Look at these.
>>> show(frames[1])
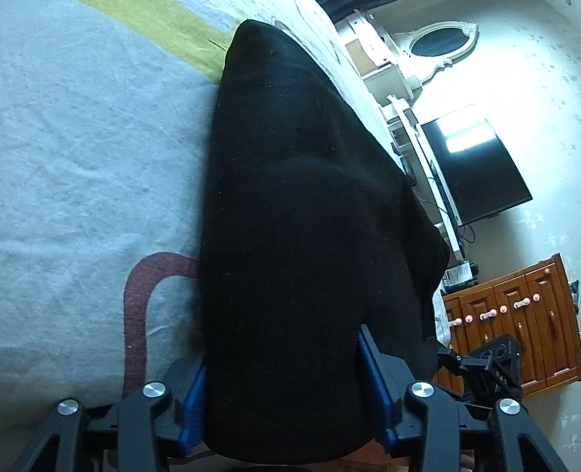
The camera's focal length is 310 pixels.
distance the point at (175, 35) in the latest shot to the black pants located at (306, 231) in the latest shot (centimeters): 15.4
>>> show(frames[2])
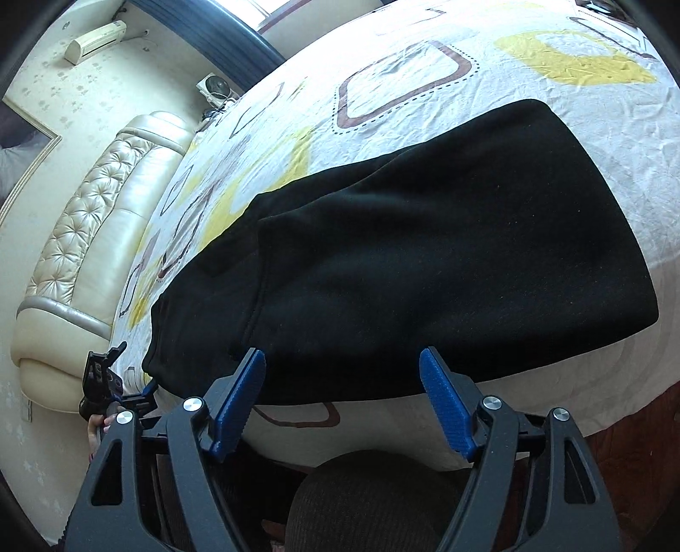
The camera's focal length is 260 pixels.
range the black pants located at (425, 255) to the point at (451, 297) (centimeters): 3.0
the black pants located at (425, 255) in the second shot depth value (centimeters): 14.0
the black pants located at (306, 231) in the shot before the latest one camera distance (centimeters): 11.2
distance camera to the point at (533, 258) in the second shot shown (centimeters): 10.2
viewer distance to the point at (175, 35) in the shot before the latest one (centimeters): 15.3
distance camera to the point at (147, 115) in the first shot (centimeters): 11.6
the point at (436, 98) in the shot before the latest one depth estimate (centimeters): 212.8
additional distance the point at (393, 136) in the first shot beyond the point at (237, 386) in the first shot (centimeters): 193.9
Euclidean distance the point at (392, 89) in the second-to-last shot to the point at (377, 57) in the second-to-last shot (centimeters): 28.9
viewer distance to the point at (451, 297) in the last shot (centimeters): 12.2
